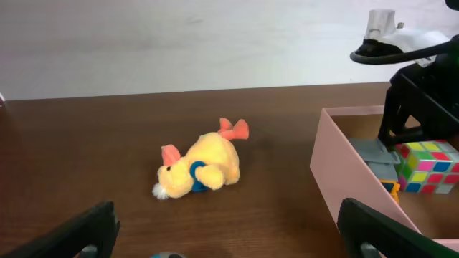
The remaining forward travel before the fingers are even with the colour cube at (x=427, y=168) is 17 centimetres.
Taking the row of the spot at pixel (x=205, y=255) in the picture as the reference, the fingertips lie above it.
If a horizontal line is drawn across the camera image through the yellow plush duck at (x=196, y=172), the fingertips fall below it.
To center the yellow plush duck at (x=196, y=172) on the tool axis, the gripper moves 4 centimetres left and 11 centimetres down.
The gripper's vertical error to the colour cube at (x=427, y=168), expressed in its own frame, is 10 centimetres down.
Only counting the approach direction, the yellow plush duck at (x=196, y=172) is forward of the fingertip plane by 17 centimetres.
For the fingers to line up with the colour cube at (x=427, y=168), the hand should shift 25 centimetres right.
